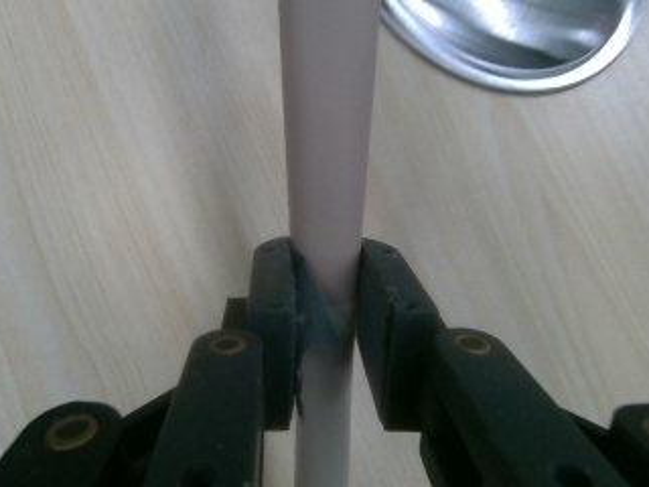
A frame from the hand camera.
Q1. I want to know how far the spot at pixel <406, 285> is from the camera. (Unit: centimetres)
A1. It's 8.2 centimetres away.

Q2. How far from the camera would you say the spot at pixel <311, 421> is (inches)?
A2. Roughly 3.7 inches from the viewpoint.

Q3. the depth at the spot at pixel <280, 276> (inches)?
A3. I'd say 3.3 inches.

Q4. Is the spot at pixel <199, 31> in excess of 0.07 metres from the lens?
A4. Yes

